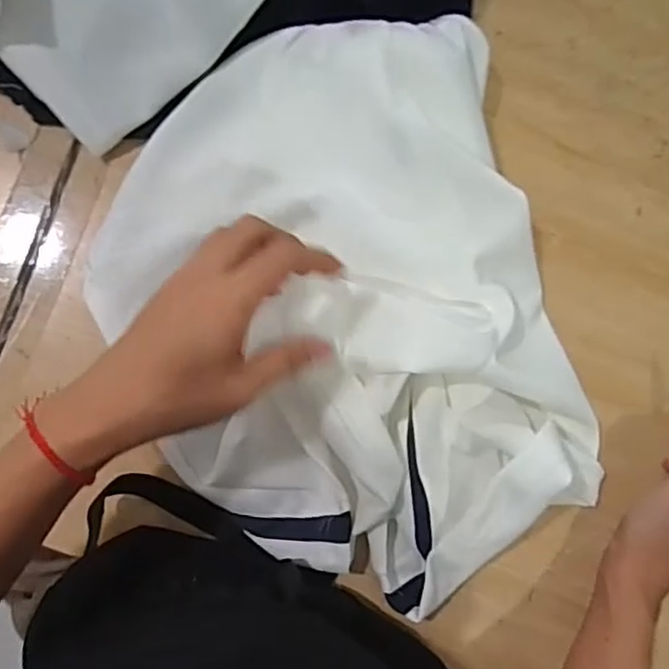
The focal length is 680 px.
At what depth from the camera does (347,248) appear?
499mm

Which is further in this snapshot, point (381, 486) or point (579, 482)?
point (579, 482)

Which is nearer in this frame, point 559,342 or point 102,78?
point 102,78

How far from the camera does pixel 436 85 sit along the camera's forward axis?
474 mm

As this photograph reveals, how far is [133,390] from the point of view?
1.146 ft

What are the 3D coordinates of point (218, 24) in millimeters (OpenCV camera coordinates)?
(-79, -207, 467)

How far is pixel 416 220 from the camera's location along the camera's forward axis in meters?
0.489

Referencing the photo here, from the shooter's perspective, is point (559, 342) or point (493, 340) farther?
point (559, 342)

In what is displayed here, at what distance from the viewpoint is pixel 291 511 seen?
19.84 inches

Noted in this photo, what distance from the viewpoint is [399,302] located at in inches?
19.10

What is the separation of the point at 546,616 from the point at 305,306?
313 millimetres

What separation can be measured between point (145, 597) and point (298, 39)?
389 millimetres

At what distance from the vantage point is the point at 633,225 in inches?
21.69

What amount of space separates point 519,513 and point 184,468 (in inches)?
9.63

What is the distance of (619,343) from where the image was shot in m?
0.549

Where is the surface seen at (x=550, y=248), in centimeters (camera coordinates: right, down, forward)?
(17.4, -6.8, 55.5)

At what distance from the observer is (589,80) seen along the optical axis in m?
0.562

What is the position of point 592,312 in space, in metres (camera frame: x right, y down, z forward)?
(0.207, -0.016, 0.551)

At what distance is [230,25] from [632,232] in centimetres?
34.3

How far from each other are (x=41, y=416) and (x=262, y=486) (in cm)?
18.3

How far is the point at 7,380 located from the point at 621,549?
0.474 metres
